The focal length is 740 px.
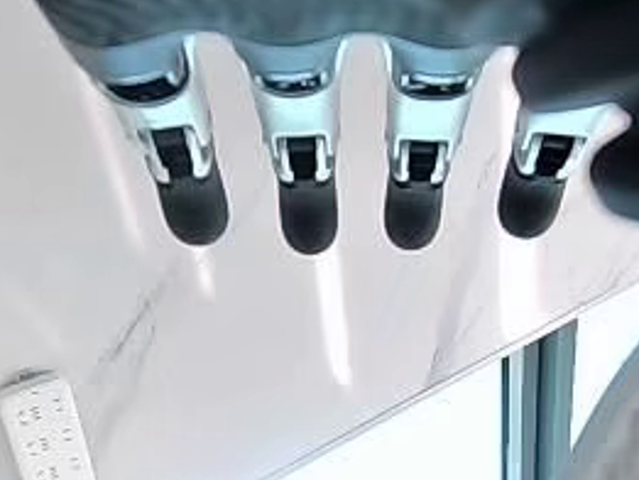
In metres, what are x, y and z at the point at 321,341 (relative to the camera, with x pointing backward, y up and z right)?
(-0.803, -0.109, 0.004)

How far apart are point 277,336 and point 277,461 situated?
0.478 feet

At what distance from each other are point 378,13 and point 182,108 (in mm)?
54

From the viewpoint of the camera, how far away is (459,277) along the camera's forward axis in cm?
86.3

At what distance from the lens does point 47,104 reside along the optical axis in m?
0.62

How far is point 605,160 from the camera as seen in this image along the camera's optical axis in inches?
2.46

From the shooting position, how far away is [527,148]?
0.15 meters

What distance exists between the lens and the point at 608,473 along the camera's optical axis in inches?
4.42

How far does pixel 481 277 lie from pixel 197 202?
0.75 meters

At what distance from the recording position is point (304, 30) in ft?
0.26

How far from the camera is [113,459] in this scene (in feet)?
2.38

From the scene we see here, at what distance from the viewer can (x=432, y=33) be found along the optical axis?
0.08m

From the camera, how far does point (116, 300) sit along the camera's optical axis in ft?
2.26

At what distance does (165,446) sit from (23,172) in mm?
298

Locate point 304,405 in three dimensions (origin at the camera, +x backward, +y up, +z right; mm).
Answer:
(-813, -180, -15)

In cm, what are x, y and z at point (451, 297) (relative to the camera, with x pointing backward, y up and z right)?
(-86.6, -6.8, 15.8)
